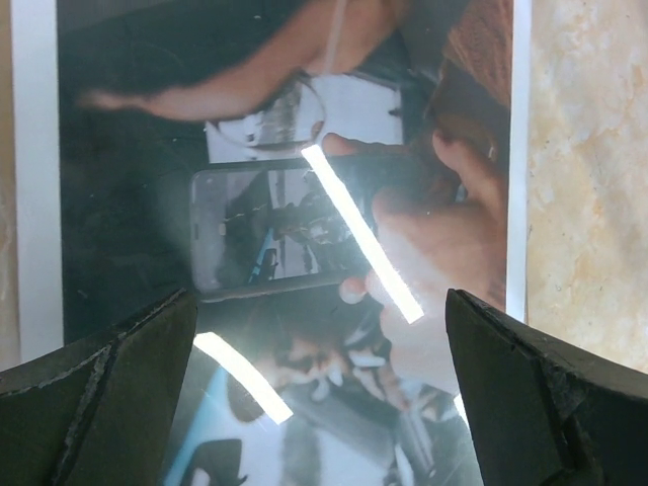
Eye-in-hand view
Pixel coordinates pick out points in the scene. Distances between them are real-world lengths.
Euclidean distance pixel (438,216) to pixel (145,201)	173mm
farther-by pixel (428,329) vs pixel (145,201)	67mm
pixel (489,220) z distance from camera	293mm
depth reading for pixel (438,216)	278mm
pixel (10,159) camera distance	191mm
